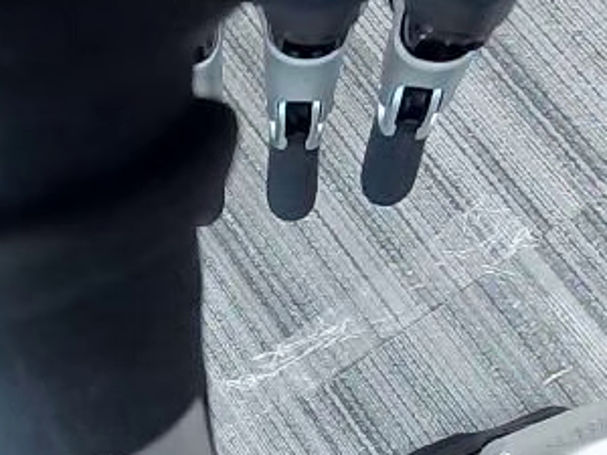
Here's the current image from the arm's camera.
**Kindly provide the distance between the surface at (559, 69) and the surface at (217, 362). No need to be exact.**
Around 0.42 m.

**Kindly provide the distance between the surface at (472, 435) and the surface at (531, 77). No need to be exact.**
Around 0.33 m.

**Kindly provide the distance between the surface at (389, 449) and the surface at (440, 174). No need to be exact.**
Around 0.26 m.

**Please report the distance between the lens and the surface at (472, 435). No need to be exact.**
Around 0.52 m.

**Depth reading at the surface at (460, 447)? No need to be exact.**
Around 0.50 m.

